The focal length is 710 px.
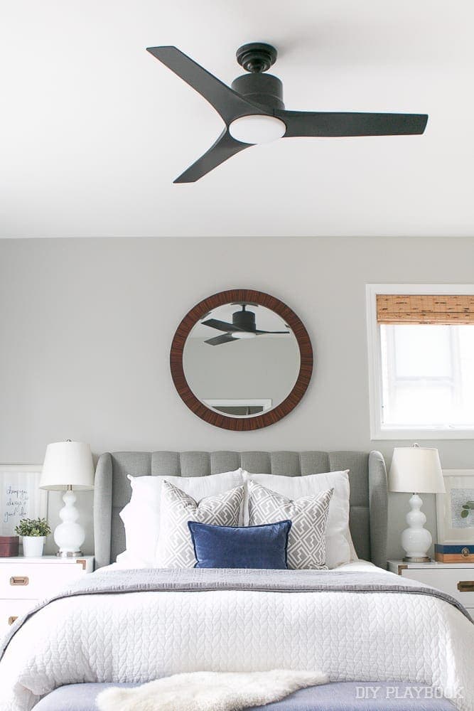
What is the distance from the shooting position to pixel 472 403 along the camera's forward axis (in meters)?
4.57

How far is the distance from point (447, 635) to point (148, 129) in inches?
92.5

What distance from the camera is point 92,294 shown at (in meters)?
4.52

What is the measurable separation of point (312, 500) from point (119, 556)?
1098mm

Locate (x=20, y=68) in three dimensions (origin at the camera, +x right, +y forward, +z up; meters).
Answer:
(-0.82, 2.69, 1.08)

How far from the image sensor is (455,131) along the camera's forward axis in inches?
125

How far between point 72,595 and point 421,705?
122cm

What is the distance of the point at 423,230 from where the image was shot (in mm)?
4477

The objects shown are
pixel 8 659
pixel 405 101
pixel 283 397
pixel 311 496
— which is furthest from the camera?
pixel 283 397

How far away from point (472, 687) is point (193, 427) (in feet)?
8.10

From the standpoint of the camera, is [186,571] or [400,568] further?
[400,568]

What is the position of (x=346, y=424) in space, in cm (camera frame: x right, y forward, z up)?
(68, 441, -42)

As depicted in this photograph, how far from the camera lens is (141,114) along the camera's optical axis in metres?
3.03

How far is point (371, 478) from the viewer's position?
4184mm

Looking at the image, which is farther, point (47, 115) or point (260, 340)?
point (260, 340)

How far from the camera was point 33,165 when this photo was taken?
139 inches

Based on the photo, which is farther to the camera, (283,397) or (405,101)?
(283,397)

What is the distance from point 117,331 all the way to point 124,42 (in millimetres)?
2209

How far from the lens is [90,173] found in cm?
362

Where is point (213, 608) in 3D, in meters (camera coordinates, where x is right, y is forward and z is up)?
(-0.08, 2.39, -0.85)

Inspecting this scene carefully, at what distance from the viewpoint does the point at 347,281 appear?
14.9ft

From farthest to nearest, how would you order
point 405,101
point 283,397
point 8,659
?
1. point 283,397
2. point 405,101
3. point 8,659

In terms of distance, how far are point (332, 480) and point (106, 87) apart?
2.36 metres
